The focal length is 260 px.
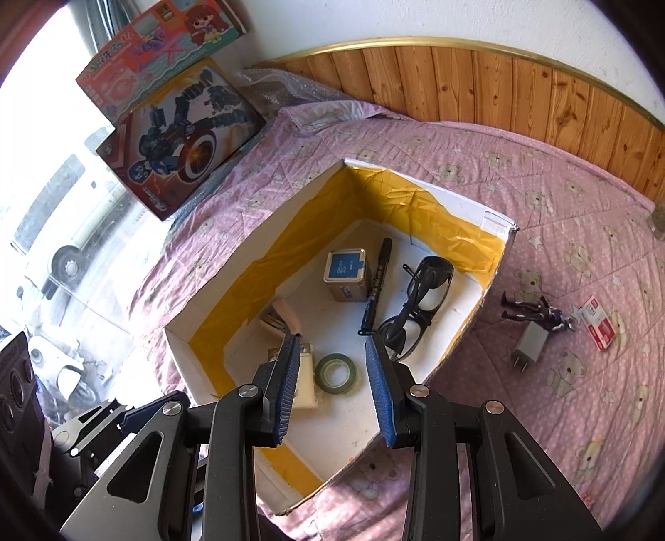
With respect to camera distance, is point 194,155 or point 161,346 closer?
point 161,346

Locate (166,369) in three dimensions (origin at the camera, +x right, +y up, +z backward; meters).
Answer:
(-0.271, -0.156, -0.345)

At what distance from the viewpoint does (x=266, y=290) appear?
327mm

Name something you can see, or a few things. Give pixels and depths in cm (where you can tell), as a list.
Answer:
- bed (540,200): 31.8 cm
- box (471,309)

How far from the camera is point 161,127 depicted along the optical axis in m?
0.511

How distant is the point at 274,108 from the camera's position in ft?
2.156

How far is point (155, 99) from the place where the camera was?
1.532 ft

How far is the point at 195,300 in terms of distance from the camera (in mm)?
252

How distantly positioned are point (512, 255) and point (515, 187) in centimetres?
16.1

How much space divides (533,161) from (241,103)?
0.796 metres

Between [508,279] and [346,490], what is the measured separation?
0.318 m

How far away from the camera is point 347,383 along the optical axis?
0.859 feet

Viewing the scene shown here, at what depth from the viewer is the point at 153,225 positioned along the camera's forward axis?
60.7 cm

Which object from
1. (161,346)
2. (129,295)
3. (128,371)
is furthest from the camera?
(128,371)

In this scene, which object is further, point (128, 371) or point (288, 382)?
point (128, 371)

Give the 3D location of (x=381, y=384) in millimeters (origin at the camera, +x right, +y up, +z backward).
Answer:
(19, -39, -86)

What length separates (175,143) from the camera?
55.4 centimetres

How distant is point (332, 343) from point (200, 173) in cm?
62.1
